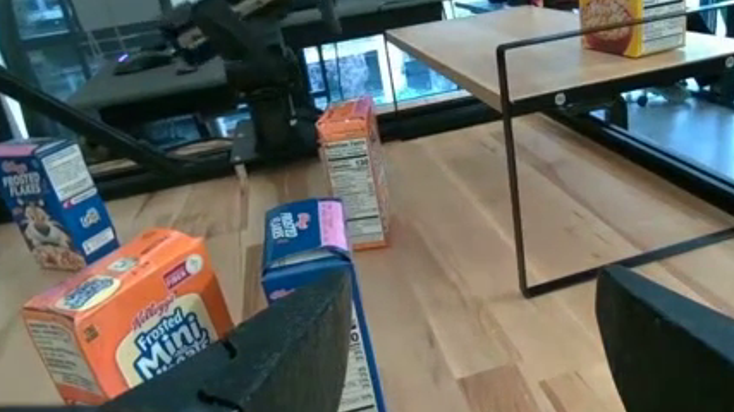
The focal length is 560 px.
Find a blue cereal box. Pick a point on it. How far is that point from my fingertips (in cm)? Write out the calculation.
Where the fingertips would meet: at (484, 289), depth ≈ 10.9 cm
Blue cereal box: at (36, 165), depth ≈ 48.7 cm
Ahead = object depth − fingertip depth = 48.7 − 10.9 = 37.8 cm
Right of the fingertips ≈ -35.7 cm
Down from the fingertips ≈ -4.3 cm
Straight-line distance = √(ahead² + right² + down²) = √(37.8² + (-35.7)² + (-4.3)²) = 52.2 cm
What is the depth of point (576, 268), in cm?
43.5
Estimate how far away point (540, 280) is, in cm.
42.7
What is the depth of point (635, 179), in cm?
56.8
